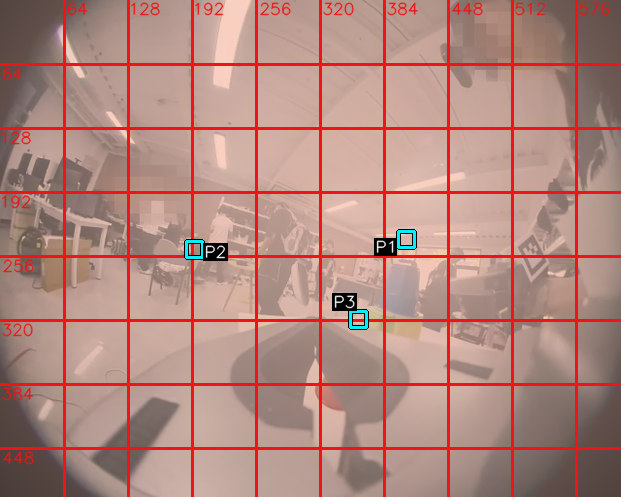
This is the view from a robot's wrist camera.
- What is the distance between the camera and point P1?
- I'd say 4.38 m.
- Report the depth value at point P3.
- Close to 0.60 m.
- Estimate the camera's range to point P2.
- The depth is 2.10 m.
